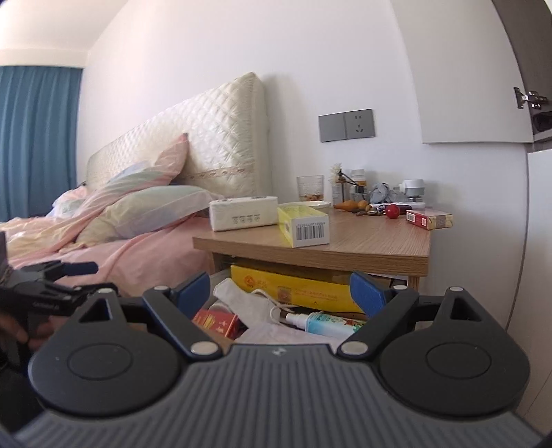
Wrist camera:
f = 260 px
Prompt: What's the spatial distance between the red box located at 217,318 and the spot at pixel 461,57, in millimetres? No need to be exact.
Response: It comes to 833 mm.

Prompt: Depth of the red cigarette pack located at 429,218 from the viewer, in millimetres? No need to be exact.
Response: Around 345 mm.

Prompt: Camera-to-red box located at 217,318 range, in millimetres? No need to be exact.
Response: Somewhere near 362 mm.

Prompt: So how far is the spot at pixel 473,257 from the red cigarette pack located at 429,218, in millimetres? No need to be exact.
Response: They're about 398 mm apart.

Prompt: So how far is the white face mask located at 241,300 from the white tissue pack located at 241,212, in millimetres? No need to be exact.
Response: 173 mm or so.

Prompt: camera to the yellow box located at 293,287 distance pls
(Unit: millimetres) No need to be exact.
Response: The yellow box located at 293,287 sits about 386 mm away.

